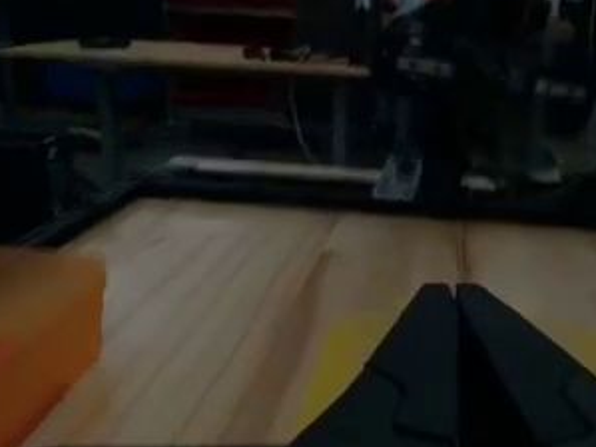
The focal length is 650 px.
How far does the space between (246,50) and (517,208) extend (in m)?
2.593

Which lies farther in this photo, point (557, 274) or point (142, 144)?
point (142, 144)

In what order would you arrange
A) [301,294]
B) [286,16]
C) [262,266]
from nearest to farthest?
1. [301,294]
2. [262,266]
3. [286,16]

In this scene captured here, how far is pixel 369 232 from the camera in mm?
697

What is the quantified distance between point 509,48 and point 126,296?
385 millimetres

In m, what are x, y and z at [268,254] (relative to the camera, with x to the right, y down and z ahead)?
(-0.027, 0.030, 0.640)

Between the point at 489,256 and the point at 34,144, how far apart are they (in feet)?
7.019

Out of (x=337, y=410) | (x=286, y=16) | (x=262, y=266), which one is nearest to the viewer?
(x=337, y=410)

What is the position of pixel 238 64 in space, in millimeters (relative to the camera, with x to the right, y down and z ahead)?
(-252, -692, 2867)

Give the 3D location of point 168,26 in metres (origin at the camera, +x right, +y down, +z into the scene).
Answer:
(-0.734, -1.137, 3.846)

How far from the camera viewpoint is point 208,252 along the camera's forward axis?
0.647m

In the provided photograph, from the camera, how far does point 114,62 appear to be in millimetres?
3024

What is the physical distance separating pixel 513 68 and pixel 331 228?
27.3 cm

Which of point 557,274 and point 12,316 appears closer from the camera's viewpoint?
point 12,316

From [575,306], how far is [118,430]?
0.367m

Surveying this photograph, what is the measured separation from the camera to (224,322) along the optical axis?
516mm

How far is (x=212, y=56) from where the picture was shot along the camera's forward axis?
9.953 feet

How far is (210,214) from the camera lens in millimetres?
755

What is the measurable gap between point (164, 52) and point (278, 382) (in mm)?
2844

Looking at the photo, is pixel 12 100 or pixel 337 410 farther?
pixel 12 100

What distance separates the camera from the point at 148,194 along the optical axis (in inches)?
31.95

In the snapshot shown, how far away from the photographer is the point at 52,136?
249.8 cm

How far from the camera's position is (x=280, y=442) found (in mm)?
380
